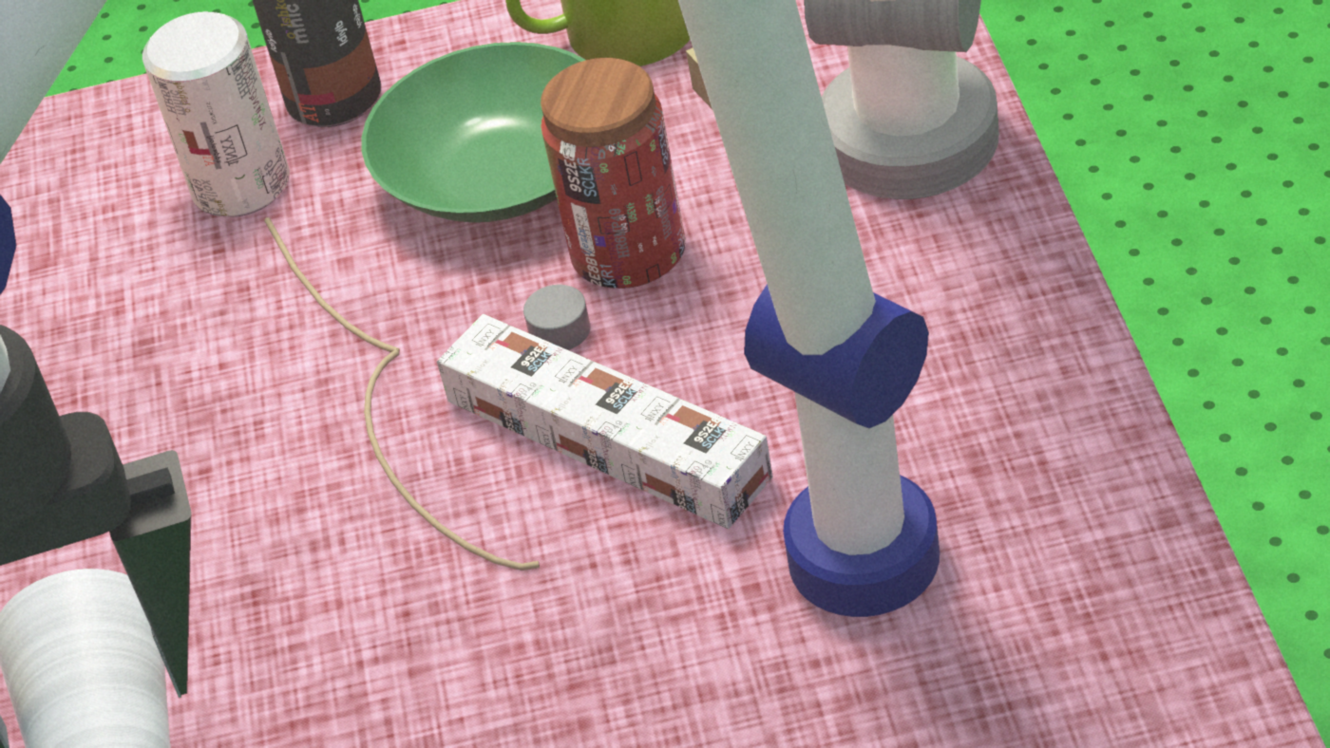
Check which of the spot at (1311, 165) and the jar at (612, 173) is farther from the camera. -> The spot at (1311, 165).
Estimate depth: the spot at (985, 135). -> Approximately 1.62 m.
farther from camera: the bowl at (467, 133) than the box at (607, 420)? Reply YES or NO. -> YES.
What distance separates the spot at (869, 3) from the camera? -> Approximately 1.54 m.
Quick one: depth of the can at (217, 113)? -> Approximately 1.64 m.
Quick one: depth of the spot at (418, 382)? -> Approximately 1.58 m.
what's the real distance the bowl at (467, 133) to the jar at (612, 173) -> Approximately 0.22 m.
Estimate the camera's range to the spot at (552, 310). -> Approximately 1.58 m.
